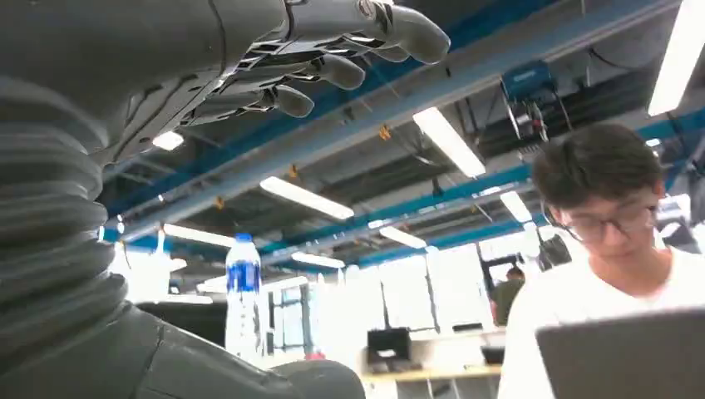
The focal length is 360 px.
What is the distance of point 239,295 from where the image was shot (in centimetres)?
65.7

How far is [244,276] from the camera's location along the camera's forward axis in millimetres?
669

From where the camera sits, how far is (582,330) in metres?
0.248

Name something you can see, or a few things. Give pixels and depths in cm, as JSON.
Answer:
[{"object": "bottle", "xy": [243, 300], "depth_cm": 65.4}]

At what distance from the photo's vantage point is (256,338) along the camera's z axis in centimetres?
64.6

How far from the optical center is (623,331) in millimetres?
238

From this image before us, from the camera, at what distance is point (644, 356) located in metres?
0.233
